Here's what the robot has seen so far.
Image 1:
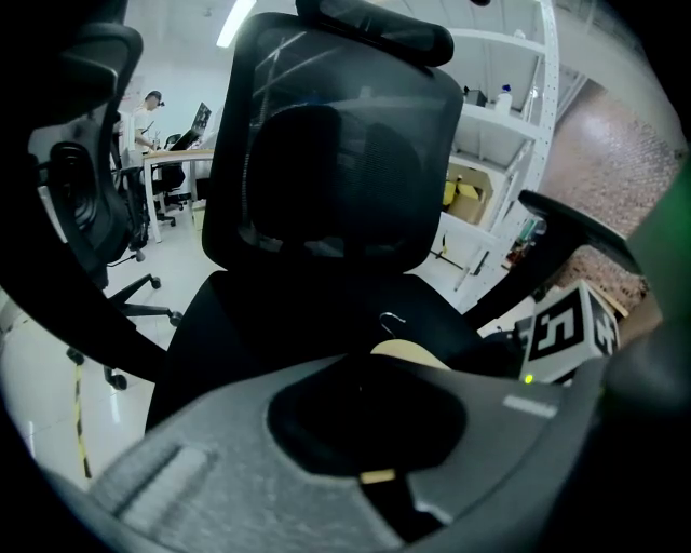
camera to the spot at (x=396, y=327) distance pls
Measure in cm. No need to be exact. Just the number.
25
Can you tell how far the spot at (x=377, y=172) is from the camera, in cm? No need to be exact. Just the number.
26
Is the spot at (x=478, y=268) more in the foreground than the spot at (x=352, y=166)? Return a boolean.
false
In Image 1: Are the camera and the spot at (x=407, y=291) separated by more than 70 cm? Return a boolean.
false
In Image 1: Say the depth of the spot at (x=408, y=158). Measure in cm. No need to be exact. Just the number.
26
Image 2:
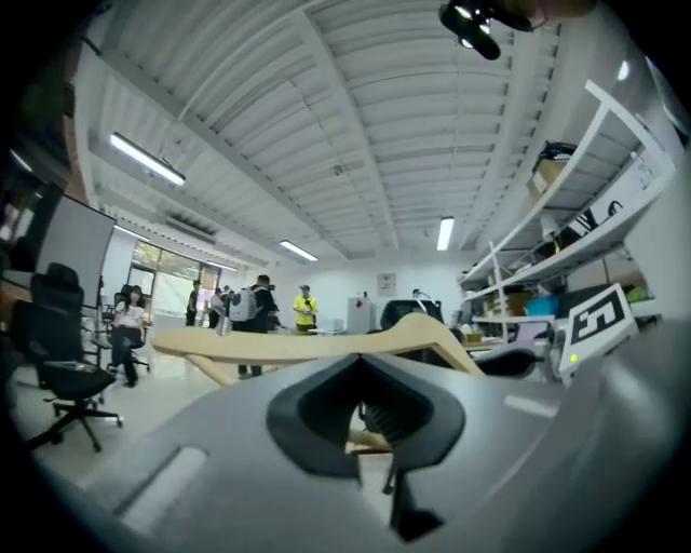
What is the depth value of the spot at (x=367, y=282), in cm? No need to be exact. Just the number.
390
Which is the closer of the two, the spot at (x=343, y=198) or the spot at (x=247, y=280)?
spot at (x=343, y=198)
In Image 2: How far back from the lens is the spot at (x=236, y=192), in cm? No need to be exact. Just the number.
213
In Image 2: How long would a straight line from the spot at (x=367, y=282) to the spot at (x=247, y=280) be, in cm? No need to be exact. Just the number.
389
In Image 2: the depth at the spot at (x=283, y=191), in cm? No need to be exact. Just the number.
221
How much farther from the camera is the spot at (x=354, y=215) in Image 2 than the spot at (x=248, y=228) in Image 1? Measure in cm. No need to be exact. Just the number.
258
